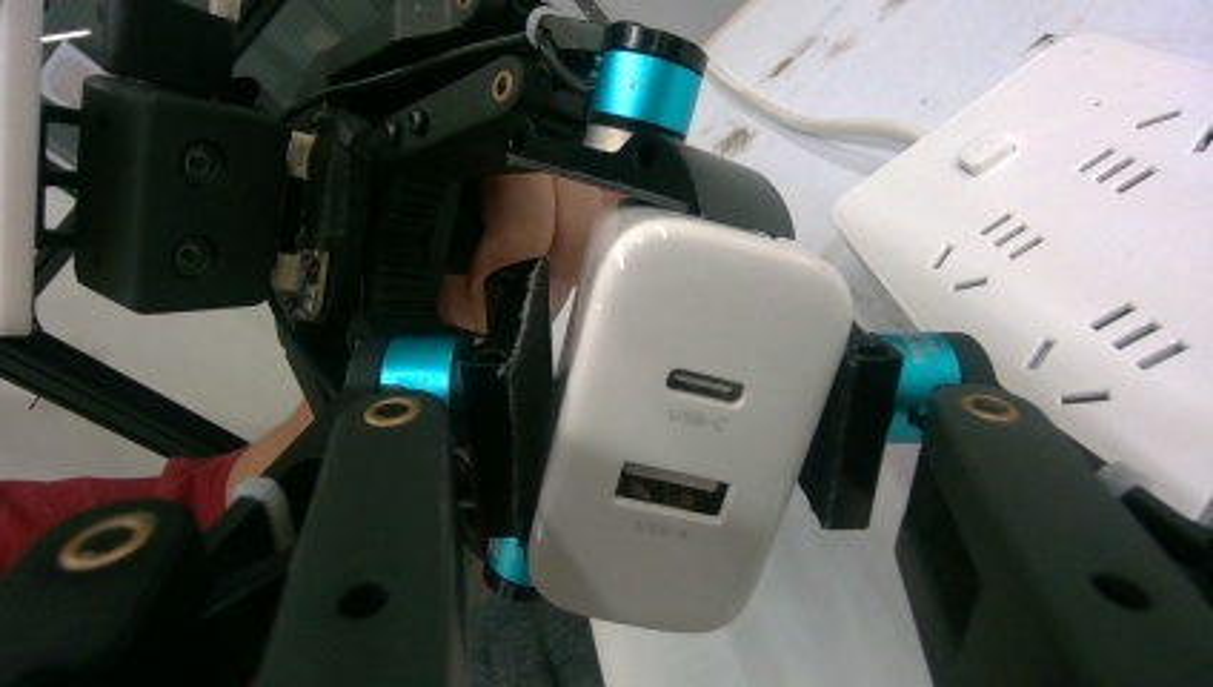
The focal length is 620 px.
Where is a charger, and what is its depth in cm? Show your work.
Location: (688, 430)
Opposite edges: (626, 621), (737, 230)
Span in pixels = √((737 - 626)² + (621 - 230)²) = 406 px
Real span ≈ 5.6 cm
Depth = focal length · real span / span in pixels = 620 · 5.6 / 406 = 8.6 cm
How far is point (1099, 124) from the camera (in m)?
0.156
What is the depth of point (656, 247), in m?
0.080
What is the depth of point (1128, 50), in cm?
16.4
